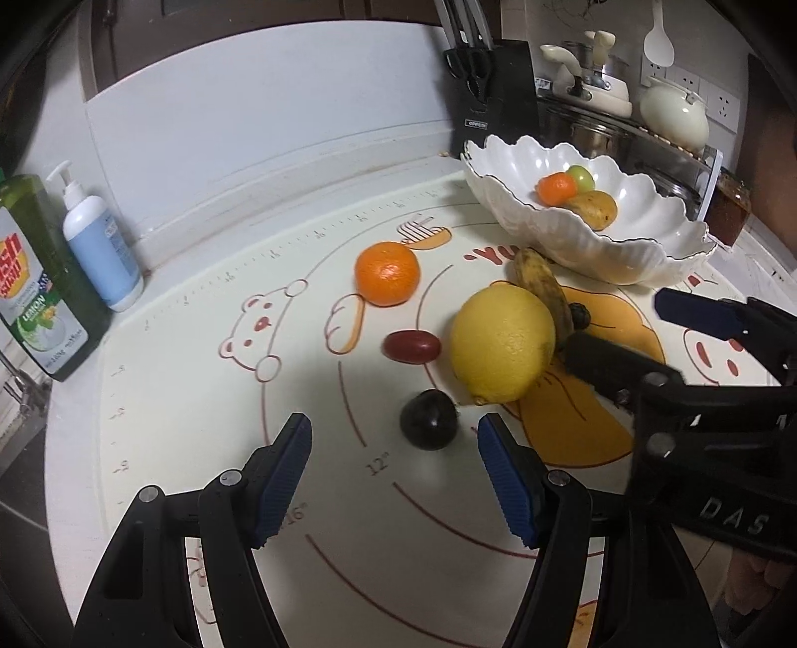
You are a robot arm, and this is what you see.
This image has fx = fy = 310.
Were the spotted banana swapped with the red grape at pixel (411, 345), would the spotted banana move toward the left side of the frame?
yes
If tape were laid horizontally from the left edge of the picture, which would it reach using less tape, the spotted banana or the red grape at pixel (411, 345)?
the red grape
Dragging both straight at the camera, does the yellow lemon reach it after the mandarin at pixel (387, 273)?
no
